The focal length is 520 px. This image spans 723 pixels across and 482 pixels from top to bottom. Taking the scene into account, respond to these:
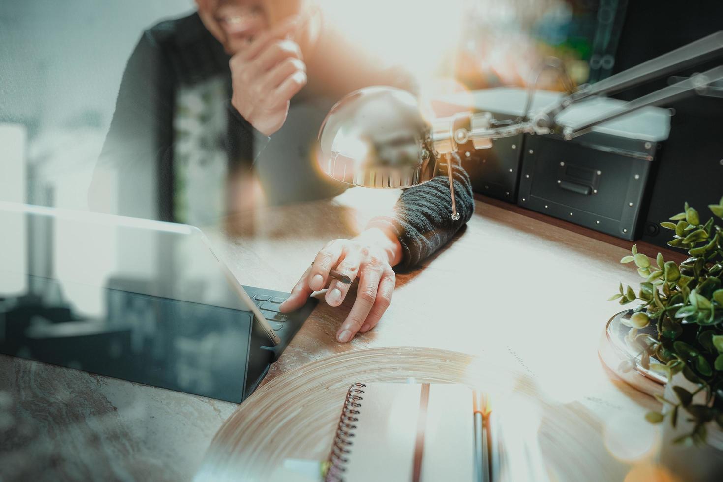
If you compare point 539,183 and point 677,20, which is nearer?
point 539,183

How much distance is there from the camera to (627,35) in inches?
62.7

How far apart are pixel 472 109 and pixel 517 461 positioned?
3.34ft

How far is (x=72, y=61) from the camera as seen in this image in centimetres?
114

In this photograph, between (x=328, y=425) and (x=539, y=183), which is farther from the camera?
(x=539, y=183)

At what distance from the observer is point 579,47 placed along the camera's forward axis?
5.65ft

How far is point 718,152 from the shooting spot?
38.9 inches

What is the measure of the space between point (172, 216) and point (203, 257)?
2.75 ft

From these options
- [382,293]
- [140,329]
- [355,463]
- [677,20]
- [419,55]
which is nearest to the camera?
[355,463]

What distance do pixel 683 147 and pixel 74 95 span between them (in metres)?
1.31

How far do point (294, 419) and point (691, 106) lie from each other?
973mm

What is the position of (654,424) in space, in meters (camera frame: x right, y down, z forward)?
(0.26, 0.17, 0.47)

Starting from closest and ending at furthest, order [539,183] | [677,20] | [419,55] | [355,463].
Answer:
[355,463], [539,183], [677,20], [419,55]

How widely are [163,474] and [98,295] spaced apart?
256mm

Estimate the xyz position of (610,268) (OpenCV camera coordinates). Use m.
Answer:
(0.48, 0.05, 0.99)

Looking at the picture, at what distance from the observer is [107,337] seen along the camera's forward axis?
67 centimetres

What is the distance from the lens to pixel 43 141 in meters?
1.16

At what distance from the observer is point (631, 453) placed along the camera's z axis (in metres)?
0.53

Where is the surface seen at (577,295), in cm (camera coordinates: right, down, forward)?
(37, 9, 89)

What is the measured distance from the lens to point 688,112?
1.02 m

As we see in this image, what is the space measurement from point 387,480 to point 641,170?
0.88 meters

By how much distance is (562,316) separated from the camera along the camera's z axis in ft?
2.70

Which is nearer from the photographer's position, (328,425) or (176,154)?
(328,425)
